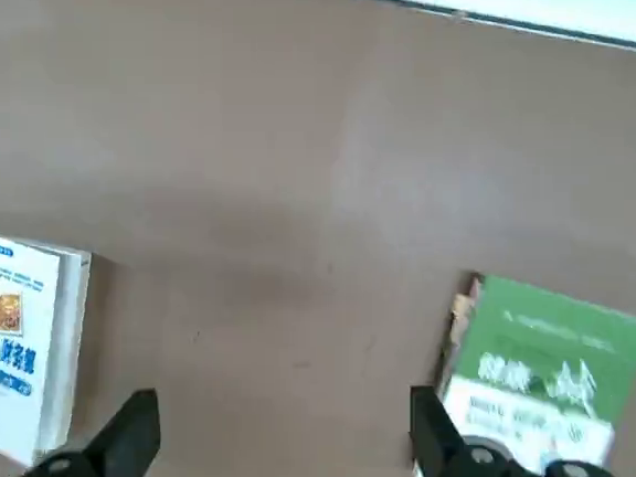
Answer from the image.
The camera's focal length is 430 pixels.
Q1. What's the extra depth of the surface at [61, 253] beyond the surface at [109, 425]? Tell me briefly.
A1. 359 mm.

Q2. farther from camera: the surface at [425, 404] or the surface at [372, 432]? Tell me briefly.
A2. I think the surface at [372, 432].

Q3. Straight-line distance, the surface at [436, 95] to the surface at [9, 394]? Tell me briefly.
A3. 587 mm

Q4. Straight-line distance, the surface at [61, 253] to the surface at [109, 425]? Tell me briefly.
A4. approx 429 mm

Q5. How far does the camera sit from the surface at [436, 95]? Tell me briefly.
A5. Roughly 465 mm from the viewpoint.

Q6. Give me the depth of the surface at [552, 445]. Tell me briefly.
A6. Approximately 453 mm.

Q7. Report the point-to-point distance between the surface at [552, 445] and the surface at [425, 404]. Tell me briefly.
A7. It comes to 434 mm.

